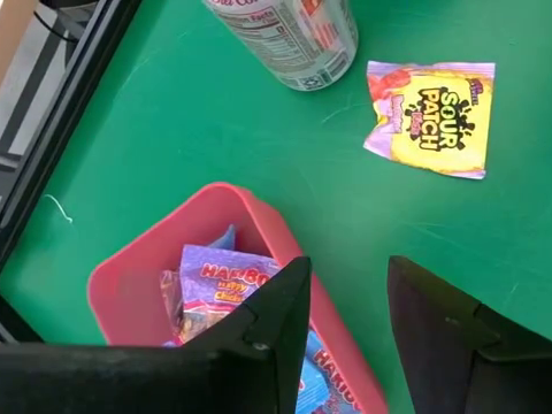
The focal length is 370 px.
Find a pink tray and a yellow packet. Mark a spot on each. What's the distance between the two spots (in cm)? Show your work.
Pink tray: pixel (125, 297), depth: about 25.6 cm
Yellow packet: pixel (431, 99), depth: about 22.9 cm
Difference across the image: about 23.9 cm
Depth difference = 25.6 - 22.9 = 2.7 cm
Straight-line distance = sqrt(difference across the image^2 + depth difference^2) = sqrt(23.9^2 + 2.7^2) = 24.1 cm
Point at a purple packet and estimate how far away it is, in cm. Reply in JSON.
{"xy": [222, 274], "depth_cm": 24.3}
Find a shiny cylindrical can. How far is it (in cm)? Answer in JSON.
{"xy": [299, 32], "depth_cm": 18.6}
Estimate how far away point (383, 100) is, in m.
0.24
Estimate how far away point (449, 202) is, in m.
0.24
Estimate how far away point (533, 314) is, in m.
0.22
